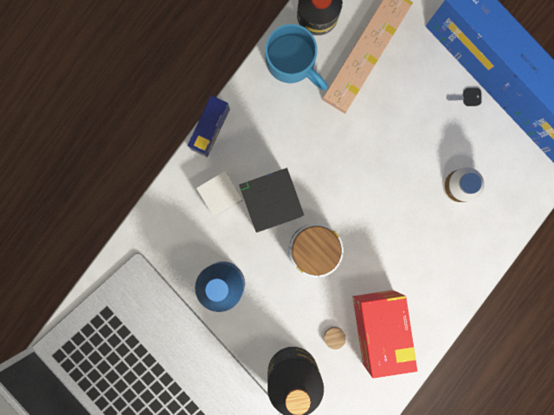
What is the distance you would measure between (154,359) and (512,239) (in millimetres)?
568

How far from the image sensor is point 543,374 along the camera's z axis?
239.5 centimetres

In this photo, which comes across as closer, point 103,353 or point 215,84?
point 103,353

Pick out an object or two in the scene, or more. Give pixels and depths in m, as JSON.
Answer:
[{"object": "bottle", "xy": [220, 286], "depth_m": 1.455}, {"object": "mug", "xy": [293, 55], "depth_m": 1.657}]

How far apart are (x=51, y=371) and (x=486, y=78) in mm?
773

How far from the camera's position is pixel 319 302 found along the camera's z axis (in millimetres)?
1652

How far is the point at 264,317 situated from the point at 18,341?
92.6 cm

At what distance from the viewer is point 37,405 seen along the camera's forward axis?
1.488 metres

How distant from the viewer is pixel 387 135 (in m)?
1.659

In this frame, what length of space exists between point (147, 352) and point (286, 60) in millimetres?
486

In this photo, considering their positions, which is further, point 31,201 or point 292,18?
point 31,201

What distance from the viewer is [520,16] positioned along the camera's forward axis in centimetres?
241.3

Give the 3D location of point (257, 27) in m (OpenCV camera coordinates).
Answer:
(-0.043, -0.397, 2.409)

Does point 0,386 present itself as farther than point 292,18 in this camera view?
No

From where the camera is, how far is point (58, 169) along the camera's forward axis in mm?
2399

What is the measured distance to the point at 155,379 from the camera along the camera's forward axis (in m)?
1.635

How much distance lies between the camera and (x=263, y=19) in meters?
2.409

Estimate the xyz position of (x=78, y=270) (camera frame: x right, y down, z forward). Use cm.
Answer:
(-43.4, 13.7, 239.4)
